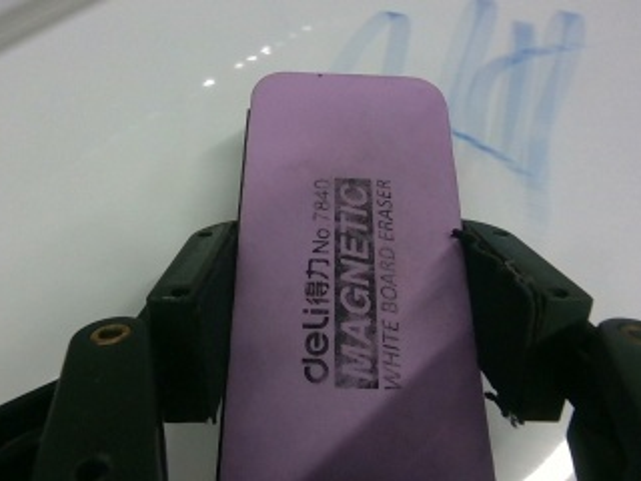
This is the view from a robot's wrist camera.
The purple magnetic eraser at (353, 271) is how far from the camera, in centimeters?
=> 8
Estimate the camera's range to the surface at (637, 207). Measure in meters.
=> 0.13
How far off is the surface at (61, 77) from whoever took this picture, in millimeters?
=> 147
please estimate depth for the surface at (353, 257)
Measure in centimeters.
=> 8
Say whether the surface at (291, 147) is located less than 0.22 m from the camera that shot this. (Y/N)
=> Y.
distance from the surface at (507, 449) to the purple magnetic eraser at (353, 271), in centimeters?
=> 6
